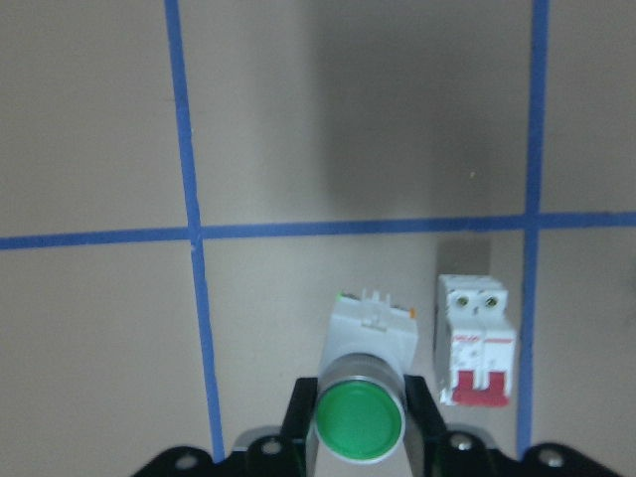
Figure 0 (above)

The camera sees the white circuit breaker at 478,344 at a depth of 26 cm.
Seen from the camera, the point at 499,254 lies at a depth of 32 cm.
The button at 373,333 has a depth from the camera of 16 cm.
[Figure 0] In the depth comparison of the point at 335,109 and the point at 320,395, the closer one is the point at 320,395.
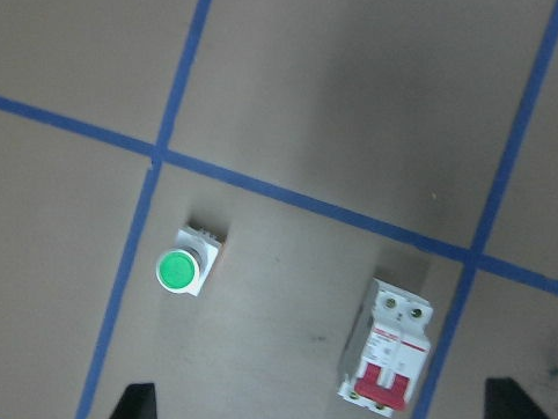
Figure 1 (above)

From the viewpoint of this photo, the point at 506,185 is 38 cm away.
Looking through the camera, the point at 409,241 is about 38 cm away.
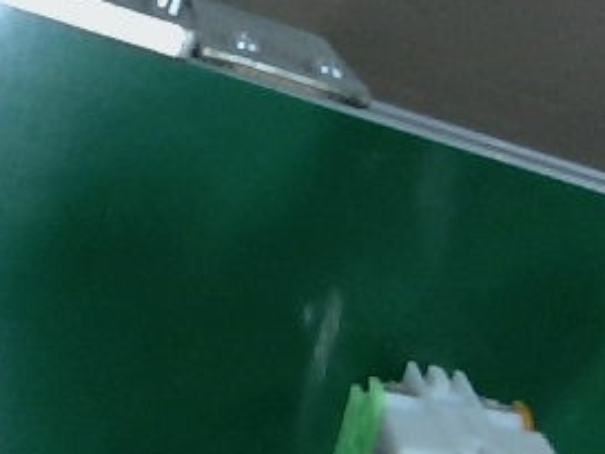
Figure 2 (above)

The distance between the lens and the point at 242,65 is 18 cm.
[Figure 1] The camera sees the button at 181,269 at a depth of 33 cm.
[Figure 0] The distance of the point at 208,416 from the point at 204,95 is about 25 cm.
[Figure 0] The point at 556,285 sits 32 cm from the camera.
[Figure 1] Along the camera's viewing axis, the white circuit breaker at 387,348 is 32 cm out.
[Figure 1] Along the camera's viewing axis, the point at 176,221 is 40 cm out.
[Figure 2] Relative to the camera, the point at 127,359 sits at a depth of 19 cm.
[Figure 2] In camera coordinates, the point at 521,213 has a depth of 19 cm.
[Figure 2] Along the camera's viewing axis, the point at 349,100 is 18 cm out.
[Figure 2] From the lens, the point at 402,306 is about 19 cm away.
